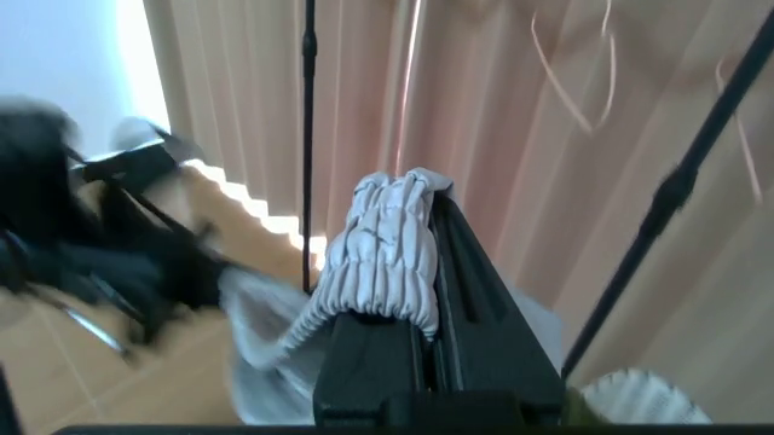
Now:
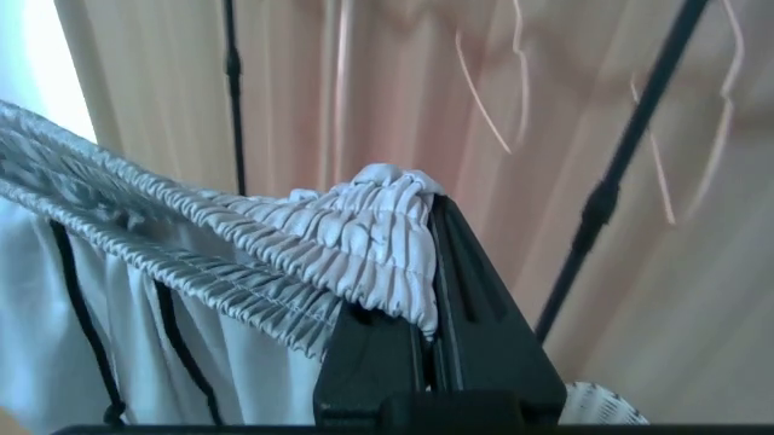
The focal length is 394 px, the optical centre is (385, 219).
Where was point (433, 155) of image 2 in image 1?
[498, 138]
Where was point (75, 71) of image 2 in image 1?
[159, 51]
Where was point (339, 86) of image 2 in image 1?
[408, 68]
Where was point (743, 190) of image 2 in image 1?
out of view
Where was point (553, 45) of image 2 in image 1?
[633, 30]
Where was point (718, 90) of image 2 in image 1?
out of view
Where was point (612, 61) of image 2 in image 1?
[696, 46]
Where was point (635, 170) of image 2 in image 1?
[711, 161]
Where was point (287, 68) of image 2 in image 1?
[360, 50]
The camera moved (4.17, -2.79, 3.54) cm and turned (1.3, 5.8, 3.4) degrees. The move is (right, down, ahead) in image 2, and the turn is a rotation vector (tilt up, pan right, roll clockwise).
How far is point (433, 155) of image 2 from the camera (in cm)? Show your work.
Match in image 1: (498, 138)
Lens distortion: small
Corrected for the turn = (498, 138) rotated by (-1.3, -5.8, -3.4) degrees = (451, 144)
Parallax in x = 451 − 433 = 18 px
Pixels from centre = 451 − 385 = 66 px
Depth = (focal length × move right − pixels from centre × move ahead) / parallax = (394 × 4.17 − 66 × 3.54) / 18 = (1642.98 − 233.64) / 18 = 1409.34 / 18 = 78.3 cm
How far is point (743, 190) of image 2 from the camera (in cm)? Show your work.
Match in image 1: out of view, so can't triangulate
Depth by eye ≈ 58.2 cm
